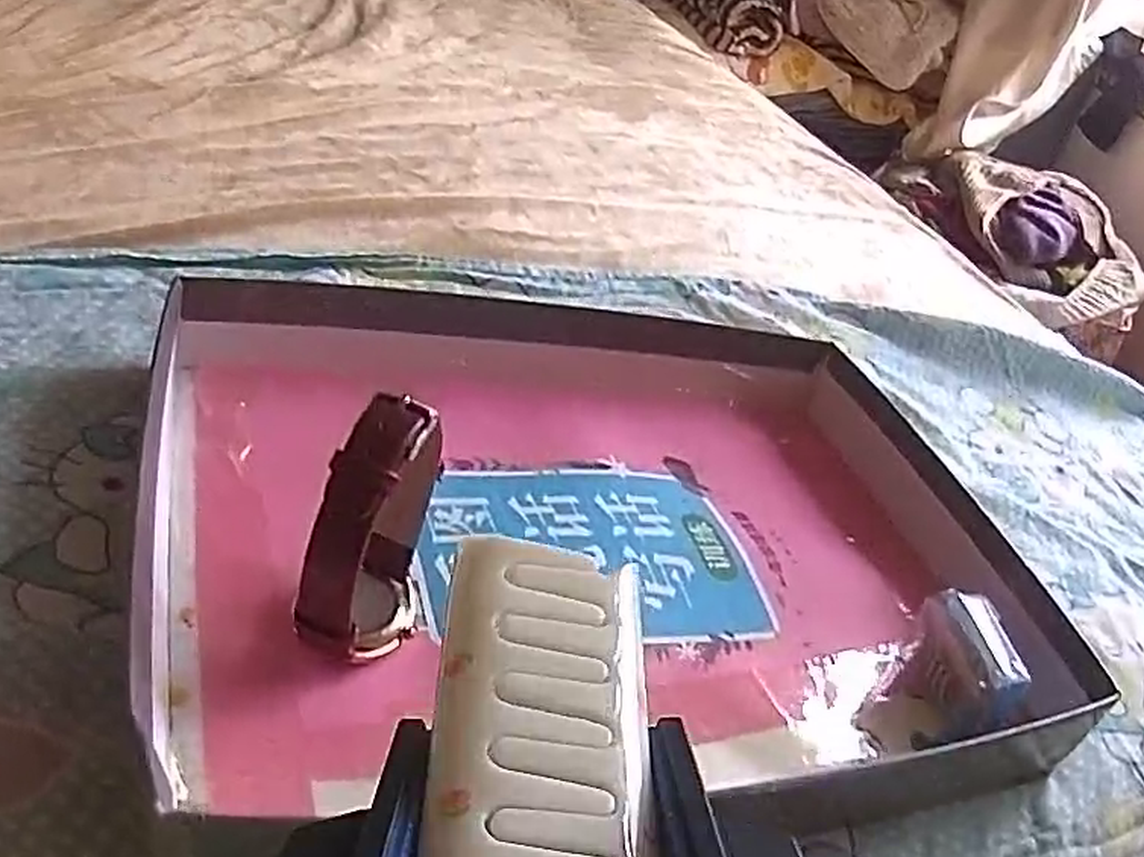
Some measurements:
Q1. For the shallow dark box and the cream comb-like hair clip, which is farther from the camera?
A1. the shallow dark box

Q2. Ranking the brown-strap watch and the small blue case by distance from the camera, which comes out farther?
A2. the small blue case

